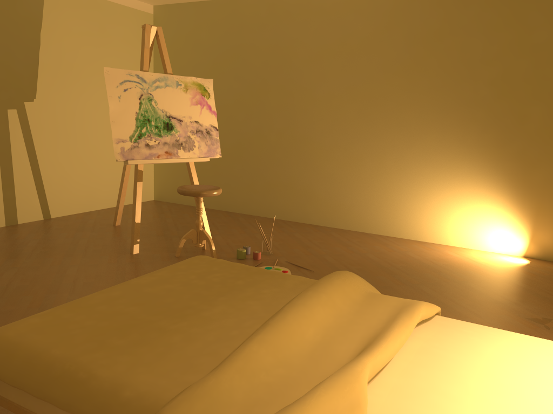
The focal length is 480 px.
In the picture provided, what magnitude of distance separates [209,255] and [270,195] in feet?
5.56

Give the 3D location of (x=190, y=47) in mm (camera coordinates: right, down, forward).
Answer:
(-1007, -1883, 5632)

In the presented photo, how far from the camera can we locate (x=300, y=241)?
4.43 m

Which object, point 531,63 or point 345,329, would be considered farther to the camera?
point 531,63

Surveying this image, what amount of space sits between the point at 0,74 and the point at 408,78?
3.72m

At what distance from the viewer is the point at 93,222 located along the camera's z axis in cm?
481

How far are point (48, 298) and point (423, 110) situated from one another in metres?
3.49

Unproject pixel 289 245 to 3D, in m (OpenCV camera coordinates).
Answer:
(0.12, 0.34, 4.30)

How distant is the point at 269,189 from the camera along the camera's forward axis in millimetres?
5391

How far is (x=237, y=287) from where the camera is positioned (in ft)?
6.38

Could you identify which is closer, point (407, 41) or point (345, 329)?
point (345, 329)

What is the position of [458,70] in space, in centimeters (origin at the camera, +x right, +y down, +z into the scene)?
(163, -122, 429)

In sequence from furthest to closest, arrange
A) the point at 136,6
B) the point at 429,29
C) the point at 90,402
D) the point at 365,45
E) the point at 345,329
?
1. the point at 136,6
2. the point at 365,45
3. the point at 429,29
4. the point at 345,329
5. the point at 90,402

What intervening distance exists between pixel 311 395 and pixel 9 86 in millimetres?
4450

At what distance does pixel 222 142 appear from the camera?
5.61m

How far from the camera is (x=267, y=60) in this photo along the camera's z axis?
5184mm

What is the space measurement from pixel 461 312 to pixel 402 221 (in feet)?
6.20

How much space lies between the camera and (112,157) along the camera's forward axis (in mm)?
5542

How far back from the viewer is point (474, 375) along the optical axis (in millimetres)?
1410

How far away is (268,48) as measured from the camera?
5153 mm

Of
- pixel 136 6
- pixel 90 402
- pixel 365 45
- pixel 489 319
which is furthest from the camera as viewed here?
pixel 136 6

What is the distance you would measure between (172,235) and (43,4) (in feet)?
8.31
